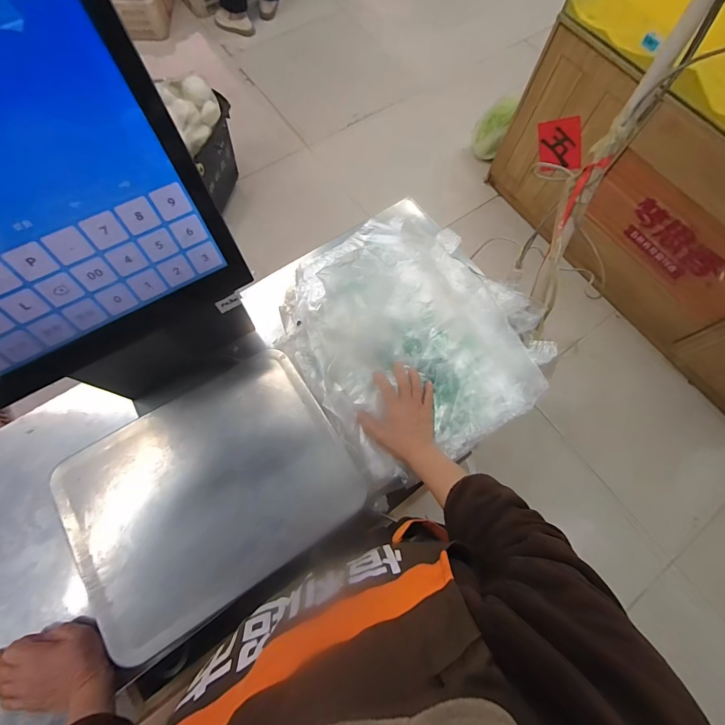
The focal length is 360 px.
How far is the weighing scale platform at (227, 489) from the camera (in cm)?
53.3
